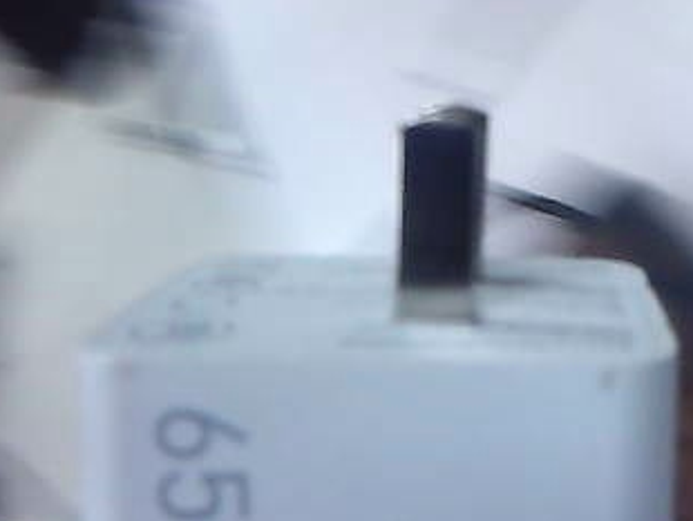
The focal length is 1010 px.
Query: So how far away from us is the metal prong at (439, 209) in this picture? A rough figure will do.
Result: 9 centimetres
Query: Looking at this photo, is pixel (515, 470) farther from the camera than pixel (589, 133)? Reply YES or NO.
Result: NO
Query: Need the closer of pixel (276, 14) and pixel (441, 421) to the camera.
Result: pixel (441, 421)
